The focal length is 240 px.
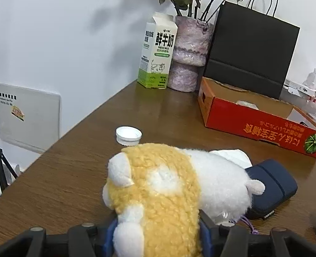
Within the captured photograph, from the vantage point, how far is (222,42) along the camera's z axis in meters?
0.691

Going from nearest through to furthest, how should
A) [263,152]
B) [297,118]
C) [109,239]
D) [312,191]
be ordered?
[109,239], [312,191], [263,152], [297,118]

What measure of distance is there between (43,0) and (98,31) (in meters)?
0.323

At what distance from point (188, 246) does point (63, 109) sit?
101.9cm

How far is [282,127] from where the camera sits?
0.499 meters

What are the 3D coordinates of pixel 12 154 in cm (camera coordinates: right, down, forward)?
(-84.2, 12.9, 117.5)

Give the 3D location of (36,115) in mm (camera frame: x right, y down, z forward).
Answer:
(-587, -78, 1039)

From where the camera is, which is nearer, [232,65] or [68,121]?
[232,65]

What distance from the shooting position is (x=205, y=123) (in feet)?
1.724

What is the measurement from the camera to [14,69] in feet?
3.225

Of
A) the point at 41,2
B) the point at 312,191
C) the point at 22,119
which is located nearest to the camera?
the point at 312,191

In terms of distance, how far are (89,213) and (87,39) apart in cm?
81.6

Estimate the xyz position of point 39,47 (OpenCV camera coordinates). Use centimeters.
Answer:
(-52.6, -37.7, 92.2)

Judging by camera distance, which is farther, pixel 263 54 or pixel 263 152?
pixel 263 54

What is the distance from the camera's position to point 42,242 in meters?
0.078

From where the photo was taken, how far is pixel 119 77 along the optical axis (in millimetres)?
917

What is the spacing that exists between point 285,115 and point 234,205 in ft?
2.240

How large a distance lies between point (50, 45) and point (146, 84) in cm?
52.2

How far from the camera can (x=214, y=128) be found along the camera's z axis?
0.520 m

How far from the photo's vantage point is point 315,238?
0.817 ft

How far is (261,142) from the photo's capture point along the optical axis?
51.5cm

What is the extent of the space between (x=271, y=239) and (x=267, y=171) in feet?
0.843

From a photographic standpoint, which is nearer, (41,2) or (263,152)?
(263,152)
